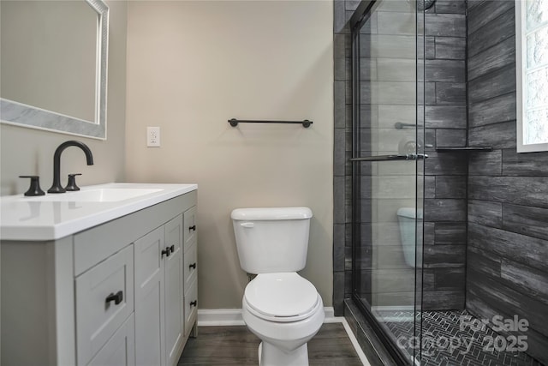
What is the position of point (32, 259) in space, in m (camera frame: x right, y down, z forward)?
(-0.48, 0.15, 0.52)

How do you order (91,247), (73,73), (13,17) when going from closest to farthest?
(91,247)
(13,17)
(73,73)

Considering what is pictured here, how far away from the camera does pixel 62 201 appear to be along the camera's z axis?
0.92 metres

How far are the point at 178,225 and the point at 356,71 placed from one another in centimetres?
146

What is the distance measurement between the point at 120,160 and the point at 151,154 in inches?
7.4

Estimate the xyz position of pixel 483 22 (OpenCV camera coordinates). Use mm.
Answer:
(1386, -1060, 1721)

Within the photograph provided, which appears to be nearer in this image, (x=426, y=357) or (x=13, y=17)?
(x=13, y=17)

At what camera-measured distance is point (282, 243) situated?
1.59m

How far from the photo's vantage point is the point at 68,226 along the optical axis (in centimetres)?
54

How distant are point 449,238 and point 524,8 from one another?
1.44 m

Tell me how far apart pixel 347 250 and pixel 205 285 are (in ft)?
3.31

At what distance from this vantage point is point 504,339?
1.55 m

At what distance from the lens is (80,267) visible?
0.58m

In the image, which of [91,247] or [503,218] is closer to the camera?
[91,247]

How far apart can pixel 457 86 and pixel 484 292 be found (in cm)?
142

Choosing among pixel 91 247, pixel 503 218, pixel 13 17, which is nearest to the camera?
pixel 91 247

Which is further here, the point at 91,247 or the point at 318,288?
the point at 318,288

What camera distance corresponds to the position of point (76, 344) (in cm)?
57

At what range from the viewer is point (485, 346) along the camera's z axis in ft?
4.96

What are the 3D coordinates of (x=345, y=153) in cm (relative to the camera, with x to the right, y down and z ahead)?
(49, -21, 180)

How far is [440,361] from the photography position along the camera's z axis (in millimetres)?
1386

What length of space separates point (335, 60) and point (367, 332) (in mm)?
1713

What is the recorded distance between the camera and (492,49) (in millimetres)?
1654
